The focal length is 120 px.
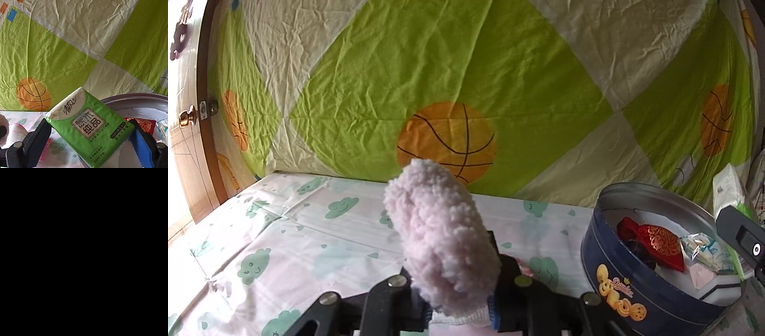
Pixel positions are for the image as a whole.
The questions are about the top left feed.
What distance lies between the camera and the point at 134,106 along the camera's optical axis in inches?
13.44

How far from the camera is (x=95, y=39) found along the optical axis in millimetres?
303

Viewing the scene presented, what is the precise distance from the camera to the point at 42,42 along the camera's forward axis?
32.3cm

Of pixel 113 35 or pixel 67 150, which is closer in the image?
pixel 67 150

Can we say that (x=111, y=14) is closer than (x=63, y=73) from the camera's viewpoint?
Yes

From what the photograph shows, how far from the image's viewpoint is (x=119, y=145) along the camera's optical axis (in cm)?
8.2

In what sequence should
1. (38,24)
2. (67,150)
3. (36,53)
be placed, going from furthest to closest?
1. (36,53)
2. (38,24)
3. (67,150)

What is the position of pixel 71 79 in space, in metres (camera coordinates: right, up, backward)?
(-0.038, 0.015, -0.360)

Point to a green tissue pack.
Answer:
(89,128)

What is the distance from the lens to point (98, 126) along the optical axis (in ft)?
0.30

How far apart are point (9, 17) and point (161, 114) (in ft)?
1.86

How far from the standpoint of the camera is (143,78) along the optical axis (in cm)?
34.0

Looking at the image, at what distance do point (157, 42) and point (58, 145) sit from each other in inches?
15.49

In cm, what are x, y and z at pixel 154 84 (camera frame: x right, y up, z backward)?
(21.8, 0.1, -33.2)

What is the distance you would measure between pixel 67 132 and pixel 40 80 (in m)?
0.31

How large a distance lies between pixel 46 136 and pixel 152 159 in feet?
0.28

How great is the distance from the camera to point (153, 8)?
0.826 ft

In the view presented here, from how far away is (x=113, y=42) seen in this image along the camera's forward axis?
0.993ft
